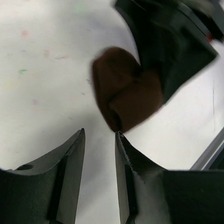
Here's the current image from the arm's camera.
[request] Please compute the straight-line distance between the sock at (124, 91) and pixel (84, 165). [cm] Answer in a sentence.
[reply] I get 8.9 centimeters.
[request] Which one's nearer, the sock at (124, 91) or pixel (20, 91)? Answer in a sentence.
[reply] The nearer one is pixel (20, 91).
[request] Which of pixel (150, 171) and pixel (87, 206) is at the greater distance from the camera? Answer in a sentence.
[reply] I think pixel (87, 206).
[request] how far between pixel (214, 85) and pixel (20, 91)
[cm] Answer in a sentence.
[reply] I get 33.8 centimeters.
